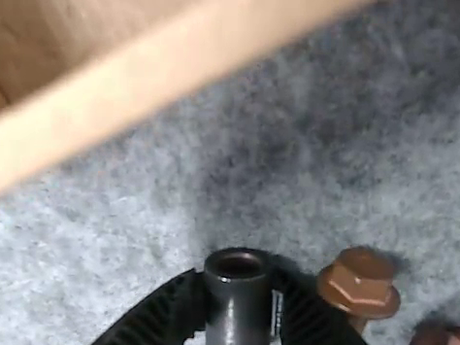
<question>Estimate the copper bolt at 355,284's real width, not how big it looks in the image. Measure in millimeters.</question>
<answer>18 millimeters</answer>
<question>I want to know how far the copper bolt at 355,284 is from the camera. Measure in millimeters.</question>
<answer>98 millimeters</answer>
